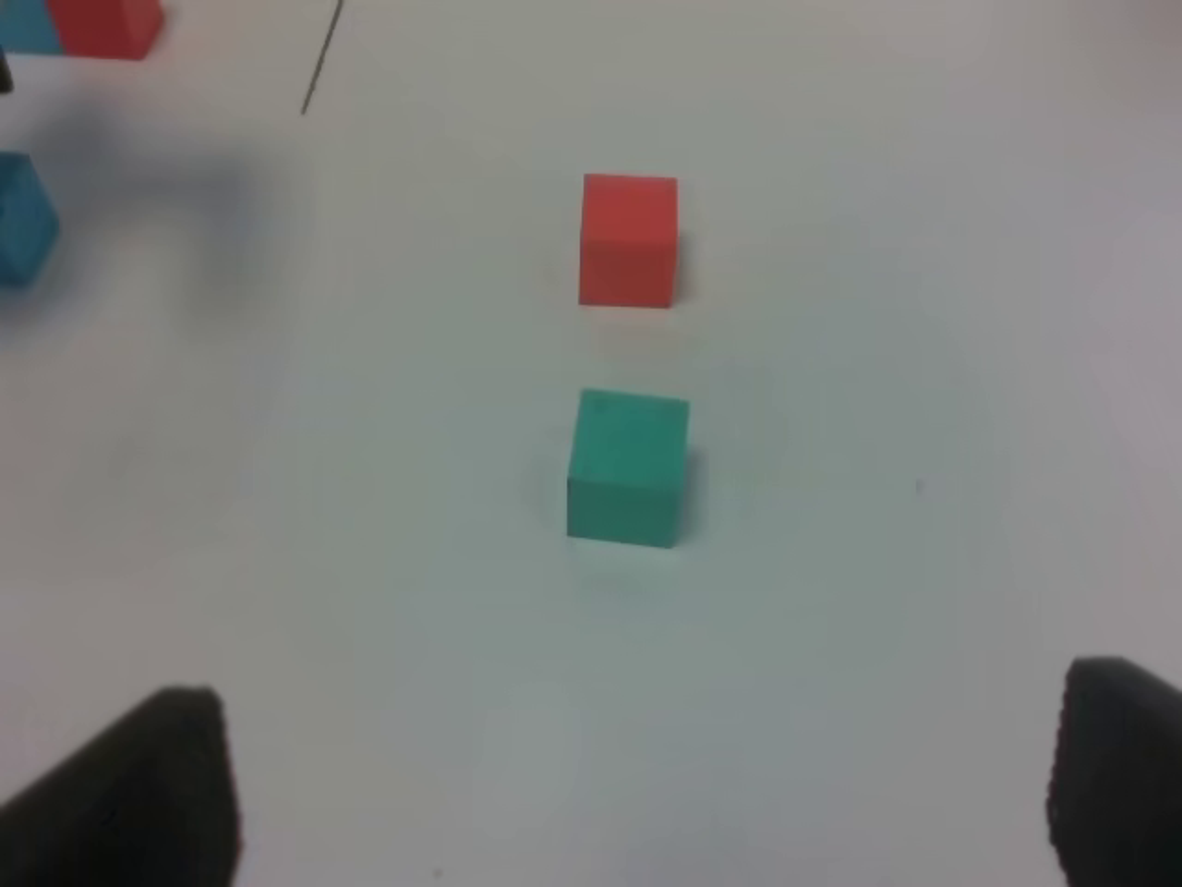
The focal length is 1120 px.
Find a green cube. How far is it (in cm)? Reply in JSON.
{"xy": [625, 479], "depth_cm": 38.5}
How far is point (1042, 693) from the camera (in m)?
0.388
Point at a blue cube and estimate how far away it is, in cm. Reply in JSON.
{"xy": [30, 226], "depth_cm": 48.0}
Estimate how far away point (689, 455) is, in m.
0.446
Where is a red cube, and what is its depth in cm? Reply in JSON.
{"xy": [630, 211], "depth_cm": 47.2}
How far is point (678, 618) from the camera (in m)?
0.399
